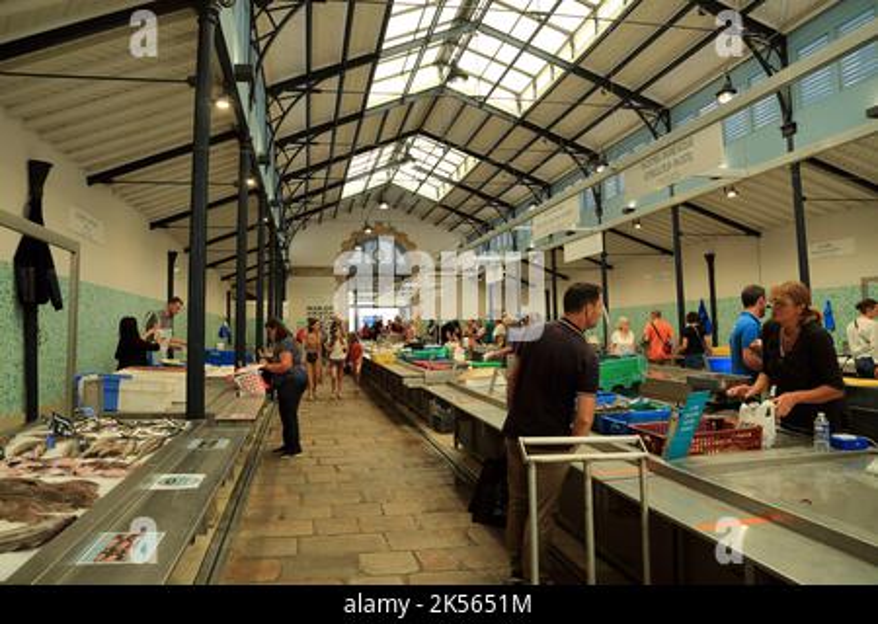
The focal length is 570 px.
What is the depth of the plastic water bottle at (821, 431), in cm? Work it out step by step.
Edge pixels: (821, 411), (821, 450)
Real size ≈ 18.9 cm
Apparent size = 450 - 411 = 39 px
Distance = focal length · real size / apparent size = 570 · 18.9 / 39 = 276.2 cm
